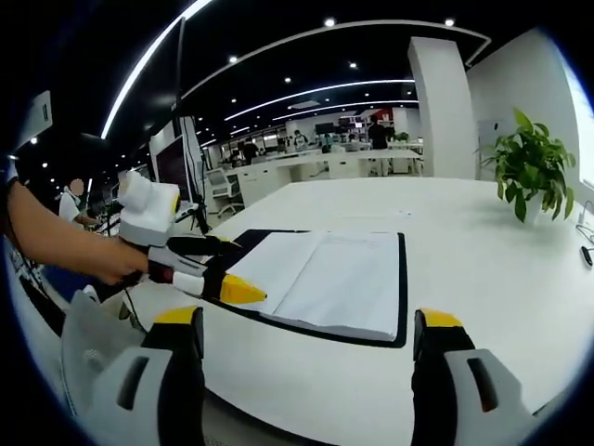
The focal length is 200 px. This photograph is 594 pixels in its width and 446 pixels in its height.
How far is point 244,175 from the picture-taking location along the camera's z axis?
2.90m

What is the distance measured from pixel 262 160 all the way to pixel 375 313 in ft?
14.88

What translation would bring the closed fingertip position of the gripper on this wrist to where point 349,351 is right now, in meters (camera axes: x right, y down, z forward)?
(0.054, 0.098, 0.089)

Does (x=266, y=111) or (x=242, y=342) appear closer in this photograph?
(x=242, y=342)

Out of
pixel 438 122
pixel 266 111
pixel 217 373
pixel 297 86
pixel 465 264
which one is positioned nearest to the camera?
pixel 217 373

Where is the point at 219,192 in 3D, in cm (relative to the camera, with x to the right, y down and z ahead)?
(-152.0, -63.3, 322.7)

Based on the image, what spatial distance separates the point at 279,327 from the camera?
0.27 metres

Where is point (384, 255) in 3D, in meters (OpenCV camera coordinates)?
(0.162, 0.056, 0.372)

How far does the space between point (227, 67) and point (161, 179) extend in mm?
3026

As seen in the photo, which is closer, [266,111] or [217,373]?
[217,373]

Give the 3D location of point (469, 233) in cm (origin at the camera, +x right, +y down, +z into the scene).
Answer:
(43.4, 1.4, 38.4)

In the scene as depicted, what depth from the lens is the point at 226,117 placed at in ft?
16.61

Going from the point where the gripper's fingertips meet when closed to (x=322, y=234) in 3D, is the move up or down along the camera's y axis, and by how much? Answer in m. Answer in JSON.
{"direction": "up", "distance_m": 0.045}

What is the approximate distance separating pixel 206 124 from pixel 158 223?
6309mm

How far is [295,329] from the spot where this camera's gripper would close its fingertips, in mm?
166

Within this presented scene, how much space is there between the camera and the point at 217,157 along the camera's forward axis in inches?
209.61

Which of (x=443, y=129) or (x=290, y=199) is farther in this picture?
(x=443, y=129)

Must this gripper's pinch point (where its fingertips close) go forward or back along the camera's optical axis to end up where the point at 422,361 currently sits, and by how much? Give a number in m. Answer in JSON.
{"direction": "back", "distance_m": 0.064}

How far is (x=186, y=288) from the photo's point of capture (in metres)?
0.17

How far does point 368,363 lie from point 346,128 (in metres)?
5.33

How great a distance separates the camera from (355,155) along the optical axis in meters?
2.47

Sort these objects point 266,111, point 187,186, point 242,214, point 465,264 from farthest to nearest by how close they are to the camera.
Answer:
point 266,111 → point 242,214 → point 187,186 → point 465,264

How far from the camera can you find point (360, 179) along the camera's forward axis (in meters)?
1.09

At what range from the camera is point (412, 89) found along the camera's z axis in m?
4.35

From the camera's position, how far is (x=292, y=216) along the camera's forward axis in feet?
2.28

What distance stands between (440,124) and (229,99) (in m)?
4.82

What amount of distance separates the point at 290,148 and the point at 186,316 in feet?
20.10
